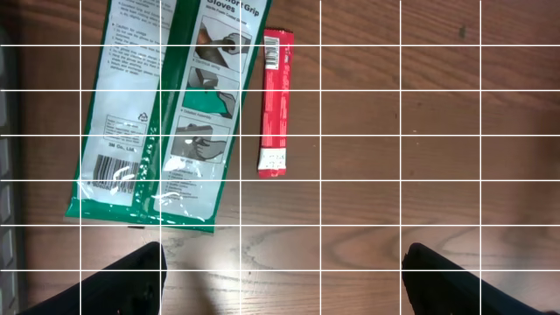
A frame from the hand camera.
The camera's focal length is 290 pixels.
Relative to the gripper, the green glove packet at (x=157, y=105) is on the left.
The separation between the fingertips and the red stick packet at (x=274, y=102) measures 22.7 centimetres.
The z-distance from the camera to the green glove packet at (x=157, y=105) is 26.3 centimetres.
